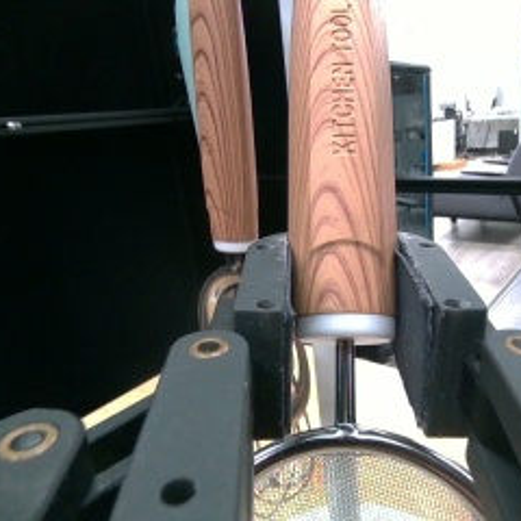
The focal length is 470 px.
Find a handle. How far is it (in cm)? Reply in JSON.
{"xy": [341, 157], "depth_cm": 10.3}
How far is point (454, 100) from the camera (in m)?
4.46
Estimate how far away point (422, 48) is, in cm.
447.2
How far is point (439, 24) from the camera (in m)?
4.30
